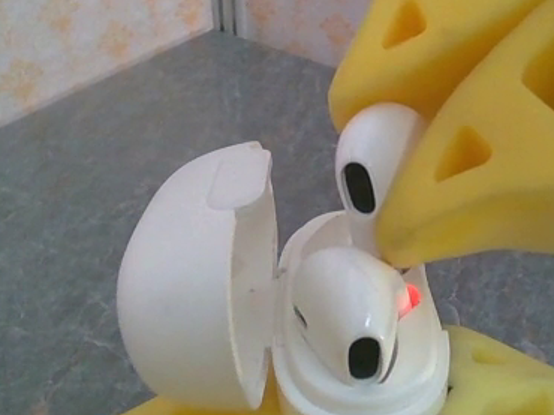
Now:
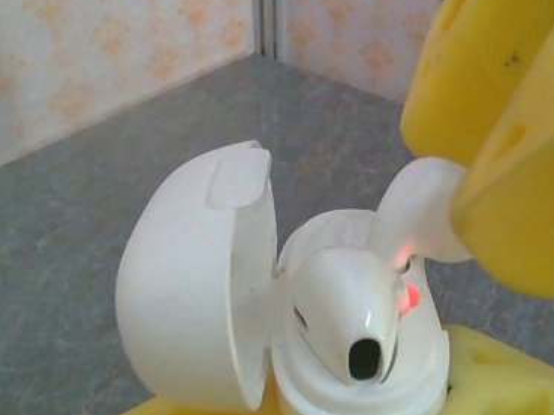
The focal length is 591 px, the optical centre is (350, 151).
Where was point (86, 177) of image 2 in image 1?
[39, 161]
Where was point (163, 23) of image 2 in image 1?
out of view
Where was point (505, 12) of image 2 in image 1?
moved
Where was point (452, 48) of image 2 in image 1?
moved
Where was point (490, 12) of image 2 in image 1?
moved
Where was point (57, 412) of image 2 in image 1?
[14, 403]
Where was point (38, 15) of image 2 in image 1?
out of view
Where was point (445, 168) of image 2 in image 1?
moved
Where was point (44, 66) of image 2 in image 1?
out of view
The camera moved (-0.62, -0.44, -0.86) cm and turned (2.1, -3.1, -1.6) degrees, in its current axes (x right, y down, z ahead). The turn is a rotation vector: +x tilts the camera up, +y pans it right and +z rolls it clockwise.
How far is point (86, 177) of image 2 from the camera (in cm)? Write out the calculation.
Match in image 1: (39, 161)
Lens distortion: small
Without the rotation = (39, 161) rotated by (-2.1, 3.1, 1.6) degrees = (78, 174)
Shift in x = 78 - 86 = -8 px, too small to triangulate
Depth ≈ 64.6 cm
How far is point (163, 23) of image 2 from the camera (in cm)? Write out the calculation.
Match in image 1: out of view, so can't triangulate
Depth ≈ 80.6 cm
